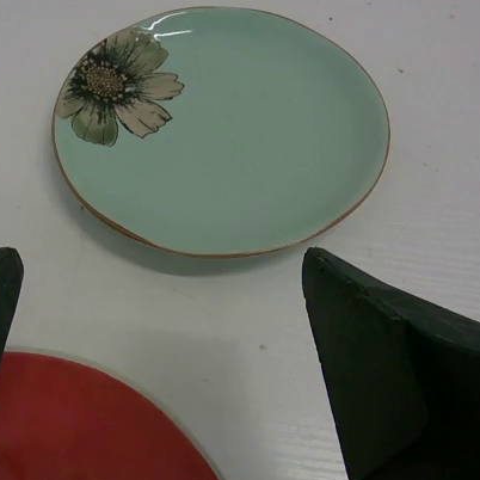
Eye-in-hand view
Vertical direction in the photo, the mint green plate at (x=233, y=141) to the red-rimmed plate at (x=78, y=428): down.
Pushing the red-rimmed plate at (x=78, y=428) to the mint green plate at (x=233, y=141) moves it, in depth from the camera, farther
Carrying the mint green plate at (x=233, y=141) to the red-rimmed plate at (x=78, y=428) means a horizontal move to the left in the frame.
